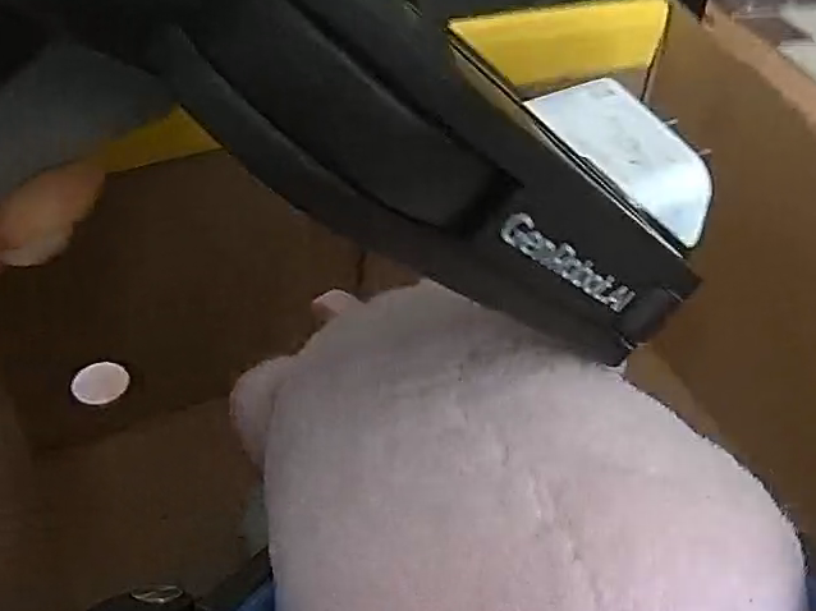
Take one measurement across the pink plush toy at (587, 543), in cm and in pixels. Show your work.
Real span ≈ 6.3 cm
Edge pixels: (271, 562), (796, 531)
Apparent span = √((796 - 271)² + (562 - 531)²) = 526 px
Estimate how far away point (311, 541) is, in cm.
10.7
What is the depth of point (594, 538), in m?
0.103
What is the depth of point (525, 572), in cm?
10.0
